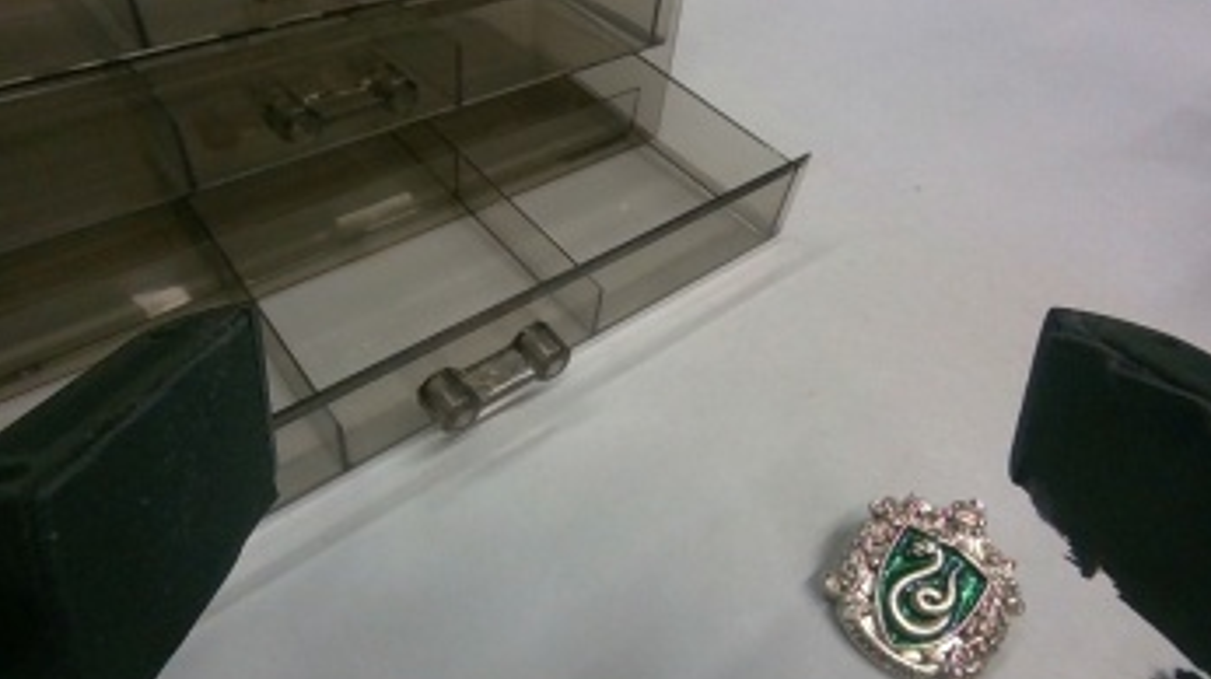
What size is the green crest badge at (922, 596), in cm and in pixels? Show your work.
True size ≈ 4.0 cm
Edges: (881, 667), (977, 504)
Size in the image = √((977 - 881)² + (667 - 504)²) = 189 px
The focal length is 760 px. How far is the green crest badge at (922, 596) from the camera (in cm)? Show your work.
Depth = focal length · true size / size in the image = 760 · 4.0 / 189 = 16.1 cm
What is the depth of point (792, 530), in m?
0.17
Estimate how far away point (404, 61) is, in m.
0.19
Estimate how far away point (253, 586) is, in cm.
15.1
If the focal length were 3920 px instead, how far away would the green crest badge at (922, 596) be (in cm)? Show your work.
Depth = focal length · true size / size in the image = 3920 · 4.0 / 189 = 83.0 cm
